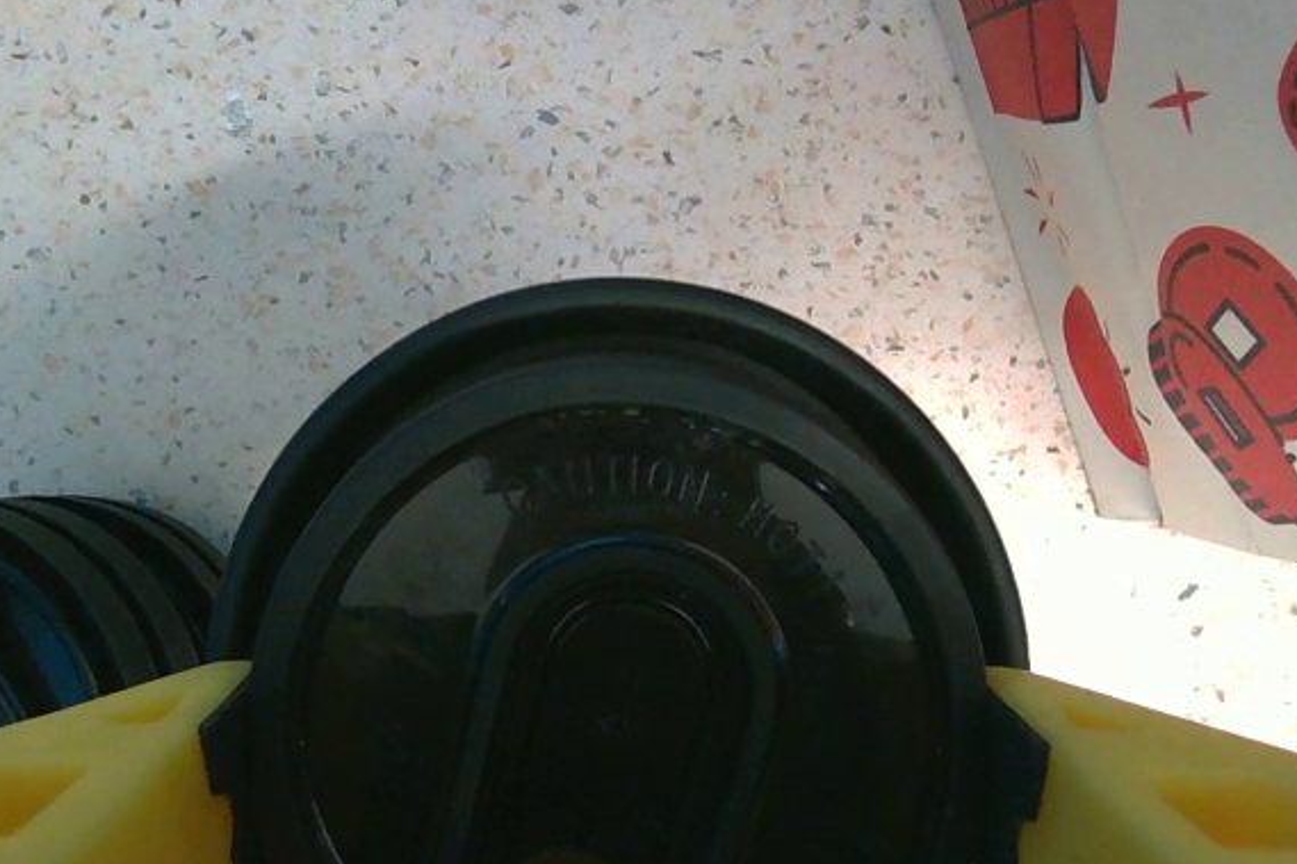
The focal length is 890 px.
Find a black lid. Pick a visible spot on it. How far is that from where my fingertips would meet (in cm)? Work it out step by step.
Where the fingertips would meet: at (613, 716), depth ~ 9.3 cm
Black lid: at (614, 621), depth ~ 8.4 cm
Ahead = object depth - fingertip depth = 8.4 - 9.3 = -0.9 cm
Right of the fingertips ~ 0.0 cm
Down from the fingertips ~ -1.2 cm
Straight-line distance = sqrt(ahead**2 + right**2 + down**2) = sqrt((-0.9)**2 + 0.0**2 + (-1.2)**2) = 1.5 cm
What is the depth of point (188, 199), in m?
0.21
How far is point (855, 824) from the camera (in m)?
0.09
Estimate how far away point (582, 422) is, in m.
0.08
